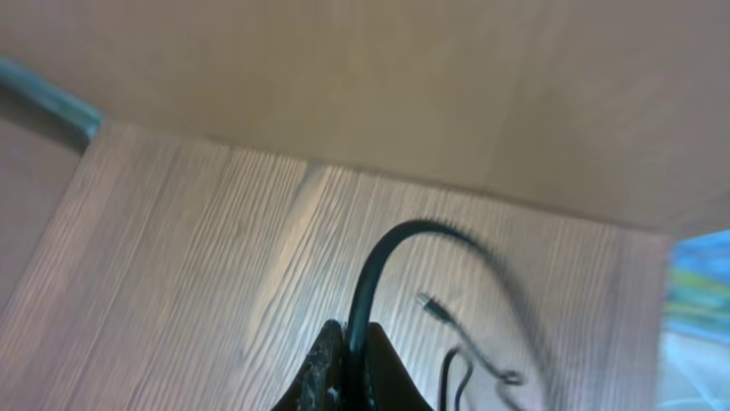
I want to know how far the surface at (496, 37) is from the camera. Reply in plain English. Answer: Relative to the camera, the surface at (496, 37) sits at a depth of 19.6cm.
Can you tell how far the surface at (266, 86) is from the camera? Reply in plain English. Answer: In this image, the depth of the surface at (266, 86) is roughly 32.3cm.
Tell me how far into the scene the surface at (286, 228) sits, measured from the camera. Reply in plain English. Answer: Looking through the camera, the surface at (286, 228) is about 47.4cm away.
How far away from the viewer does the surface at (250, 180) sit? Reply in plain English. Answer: The distance from the camera to the surface at (250, 180) is 50.6cm.
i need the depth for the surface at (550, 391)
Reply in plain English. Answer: From where the picture was taken, the surface at (550, 391) is about 36.7cm away.
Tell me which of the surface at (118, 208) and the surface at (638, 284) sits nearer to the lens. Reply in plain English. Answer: When the surface at (118, 208) and the surface at (638, 284) are compared by distance to the camera, the closer is the surface at (638, 284).
